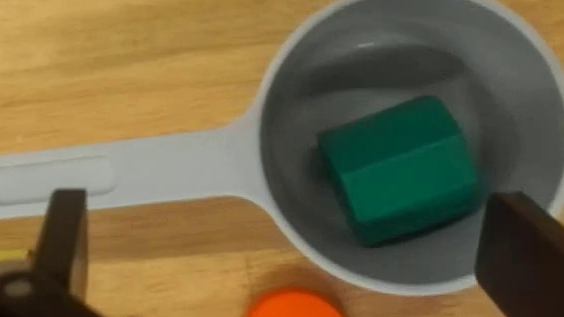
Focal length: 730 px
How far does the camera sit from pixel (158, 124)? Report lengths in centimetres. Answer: 26.2
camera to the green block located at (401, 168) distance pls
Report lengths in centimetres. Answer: 22.8
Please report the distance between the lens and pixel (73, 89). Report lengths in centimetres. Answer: 25.9
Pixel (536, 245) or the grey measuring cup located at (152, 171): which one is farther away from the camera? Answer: grey measuring cup located at (152, 171)
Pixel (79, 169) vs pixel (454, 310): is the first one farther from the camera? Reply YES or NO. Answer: NO
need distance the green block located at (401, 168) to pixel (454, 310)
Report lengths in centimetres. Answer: 7.3
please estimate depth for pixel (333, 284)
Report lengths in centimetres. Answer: 27.1
